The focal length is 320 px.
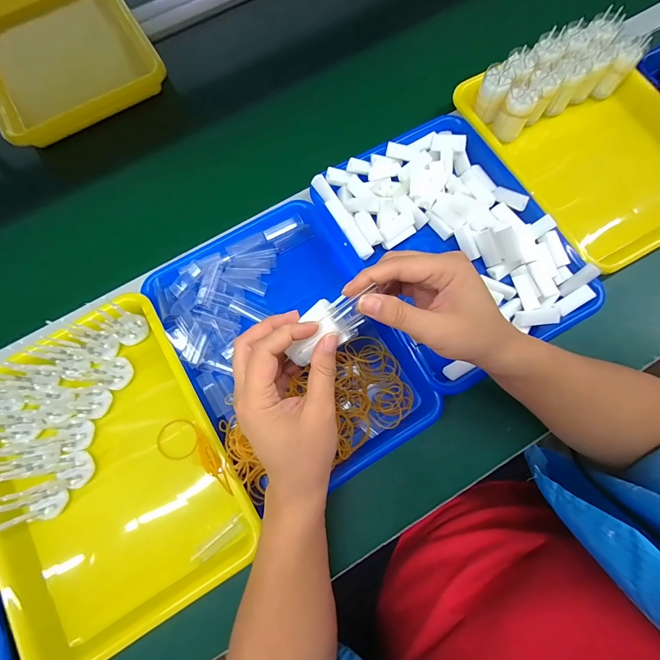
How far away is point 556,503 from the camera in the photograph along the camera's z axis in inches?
11.73

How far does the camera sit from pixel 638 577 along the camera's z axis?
0.203 metres

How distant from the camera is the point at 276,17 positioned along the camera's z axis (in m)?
1.200

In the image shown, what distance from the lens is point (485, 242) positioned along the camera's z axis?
40.4cm

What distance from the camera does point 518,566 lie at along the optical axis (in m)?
0.283

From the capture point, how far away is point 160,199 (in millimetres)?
587

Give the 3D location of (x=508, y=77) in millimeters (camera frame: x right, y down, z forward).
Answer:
(231, -324, 415)

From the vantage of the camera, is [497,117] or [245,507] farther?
[497,117]

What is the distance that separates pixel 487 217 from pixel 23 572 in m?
0.663

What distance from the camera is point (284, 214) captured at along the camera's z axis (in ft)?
1.406

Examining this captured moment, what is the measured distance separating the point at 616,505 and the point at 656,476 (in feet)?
0.142

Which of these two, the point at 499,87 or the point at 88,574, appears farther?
the point at 499,87

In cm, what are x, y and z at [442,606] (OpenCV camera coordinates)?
(10.7, 26.2, 30.1)

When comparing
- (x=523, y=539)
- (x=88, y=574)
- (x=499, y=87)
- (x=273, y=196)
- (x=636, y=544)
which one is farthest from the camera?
(x=273, y=196)

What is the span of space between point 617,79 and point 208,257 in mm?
609

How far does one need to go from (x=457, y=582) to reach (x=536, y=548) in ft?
0.272

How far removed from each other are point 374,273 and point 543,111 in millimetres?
414

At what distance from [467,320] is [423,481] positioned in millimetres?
213

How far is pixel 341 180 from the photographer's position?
434mm

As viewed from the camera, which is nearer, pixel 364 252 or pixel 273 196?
pixel 364 252

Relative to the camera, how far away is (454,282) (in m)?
0.259

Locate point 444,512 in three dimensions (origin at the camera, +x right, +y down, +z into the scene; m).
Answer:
(0.153, 0.242, 0.424)

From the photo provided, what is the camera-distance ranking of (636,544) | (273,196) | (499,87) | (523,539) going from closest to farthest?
1. (636,544)
2. (523,539)
3. (499,87)
4. (273,196)
